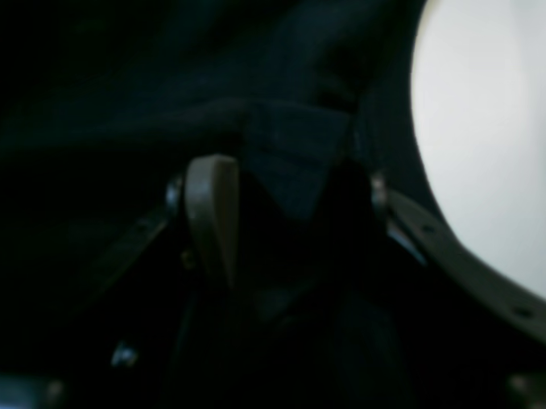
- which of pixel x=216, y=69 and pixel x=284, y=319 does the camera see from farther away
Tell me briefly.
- Pixel x=216, y=69.
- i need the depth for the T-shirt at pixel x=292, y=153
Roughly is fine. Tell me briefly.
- The camera is 11 cm from the T-shirt at pixel x=292, y=153.
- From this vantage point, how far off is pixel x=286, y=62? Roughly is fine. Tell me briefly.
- Looks like 12 cm.
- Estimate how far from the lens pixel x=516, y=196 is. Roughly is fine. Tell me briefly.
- 12 cm from the camera.
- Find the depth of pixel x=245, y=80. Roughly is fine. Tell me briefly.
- It's 12 cm away.
